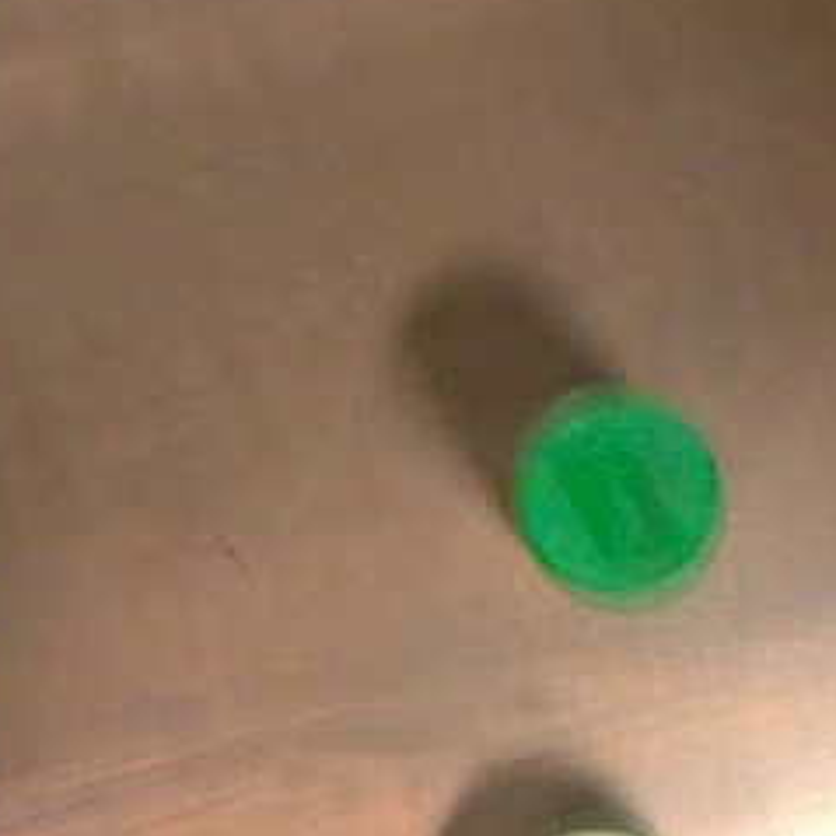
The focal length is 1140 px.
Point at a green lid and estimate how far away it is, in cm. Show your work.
Location: (620, 466)
Opposite edges: (519, 496), (718, 496)
Size in the image = 718 - 519 = 199 px
True size ≈ 6.4 cm
Depth = focal length · true size / size in the image = 1140 · 6.4 / 199 = 36.7 cm
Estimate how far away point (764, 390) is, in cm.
45.5
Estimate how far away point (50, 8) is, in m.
0.471
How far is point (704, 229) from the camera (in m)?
0.467
